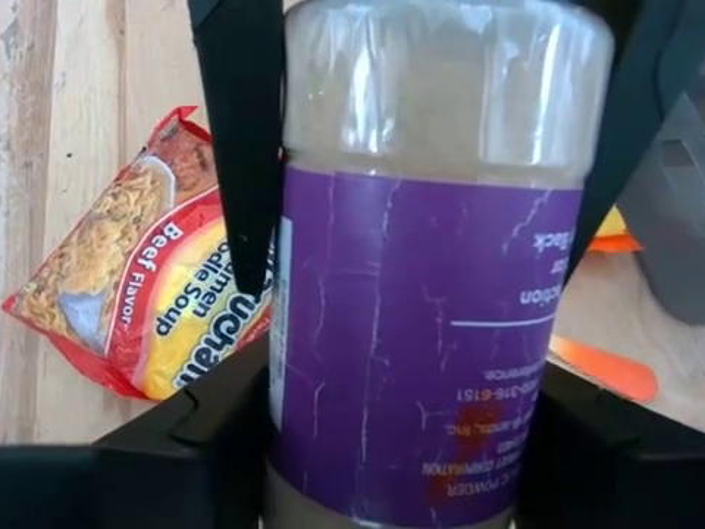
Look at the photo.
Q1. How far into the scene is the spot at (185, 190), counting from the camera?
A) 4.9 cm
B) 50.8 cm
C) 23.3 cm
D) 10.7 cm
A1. C

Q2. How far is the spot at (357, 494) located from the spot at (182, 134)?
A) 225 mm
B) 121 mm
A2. A

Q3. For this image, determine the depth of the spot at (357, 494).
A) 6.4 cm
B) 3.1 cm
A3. A

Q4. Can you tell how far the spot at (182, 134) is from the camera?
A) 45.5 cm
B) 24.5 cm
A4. B

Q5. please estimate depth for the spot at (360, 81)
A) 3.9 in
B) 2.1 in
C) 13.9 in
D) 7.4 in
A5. B

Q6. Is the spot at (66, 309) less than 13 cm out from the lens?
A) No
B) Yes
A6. A

